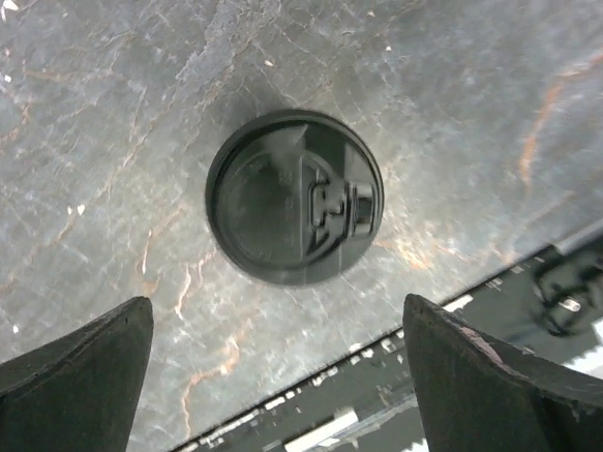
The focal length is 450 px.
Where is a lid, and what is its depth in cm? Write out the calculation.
Position in the image: (294, 196)
Opposite edges: (215, 237), (372, 158)
Size in the image = sqrt((372 - 215)^2 + (237 - 158)^2) = 176 px
Actual size: about 8.5 cm
Distance = focal length * actual size / size in the image = 450 * 8.5 / 176 = 21.7 cm
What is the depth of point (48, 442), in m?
0.08
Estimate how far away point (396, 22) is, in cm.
29.0
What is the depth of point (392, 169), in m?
0.32
